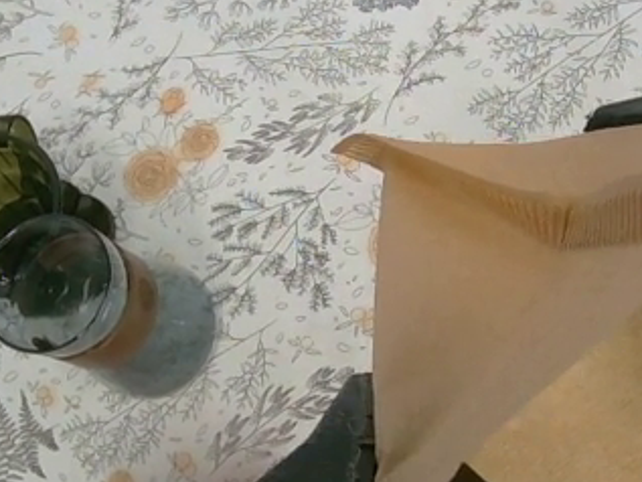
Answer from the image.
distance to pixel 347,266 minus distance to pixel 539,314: 39.9 cm
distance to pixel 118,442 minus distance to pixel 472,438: 41.2 cm
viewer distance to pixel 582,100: 50.4 cm
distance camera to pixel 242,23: 58.1 cm
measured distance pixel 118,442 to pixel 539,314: 44.6 cm
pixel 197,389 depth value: 50.6 cm
